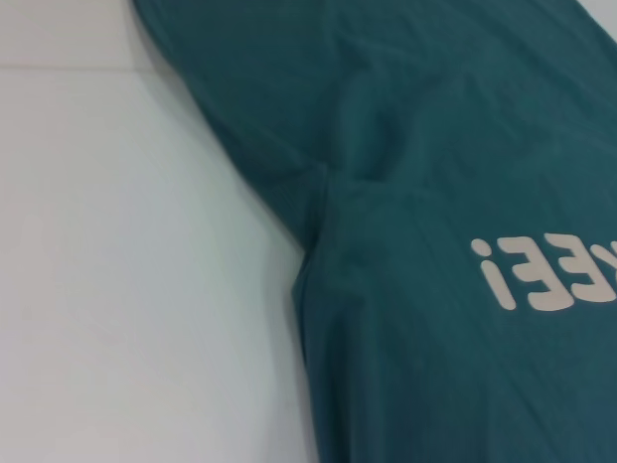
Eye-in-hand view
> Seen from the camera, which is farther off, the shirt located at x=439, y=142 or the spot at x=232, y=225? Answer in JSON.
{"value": "shirt located at x=439, y=142"}
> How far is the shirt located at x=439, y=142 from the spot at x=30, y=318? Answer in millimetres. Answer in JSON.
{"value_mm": 288}
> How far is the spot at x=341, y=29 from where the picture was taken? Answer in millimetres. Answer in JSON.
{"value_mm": 484}
